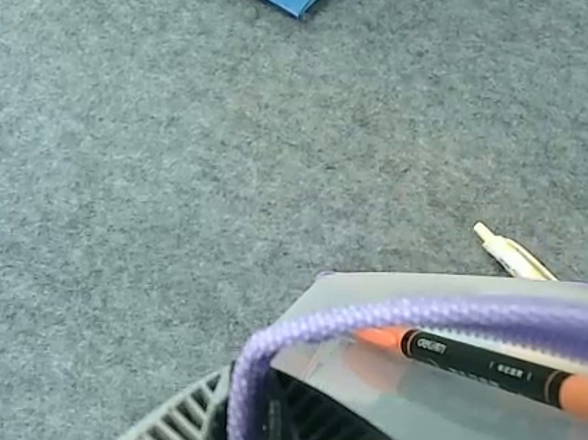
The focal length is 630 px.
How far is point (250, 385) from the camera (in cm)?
11.7
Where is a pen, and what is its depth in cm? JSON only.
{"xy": [508, 251], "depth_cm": 31.8}
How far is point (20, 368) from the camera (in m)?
0.283
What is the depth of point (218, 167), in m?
0.335
